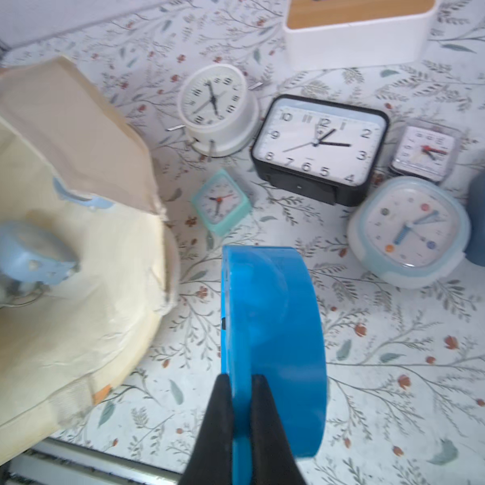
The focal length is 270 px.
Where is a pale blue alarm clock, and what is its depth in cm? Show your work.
Position in the image: (222, 204)
Endpoints: (203, 184), (237, 223)
Size in the image = √((237 − 203)² + (223 − 184)²) = 52 px
True size ≈ 6.6 cm
Depth = focal length × true size ÷ size in the image = 270 × 6.6 ÷ 52 = 34.3 cm
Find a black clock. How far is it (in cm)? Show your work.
Position in the image: (319, 140)
Endpoints: (261, 128), (375, 164)
Size in the image = √((375 − 261)² + (164 − 128)²) = 120 px
True size ≈ 14.3 cm
Depth = focal length × true size ÷ size in the image = 270 × 14.3 ÷ 120 = 32.2 cm
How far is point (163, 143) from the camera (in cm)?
43.4
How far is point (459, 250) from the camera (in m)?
0.26
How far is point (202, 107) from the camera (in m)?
0.37
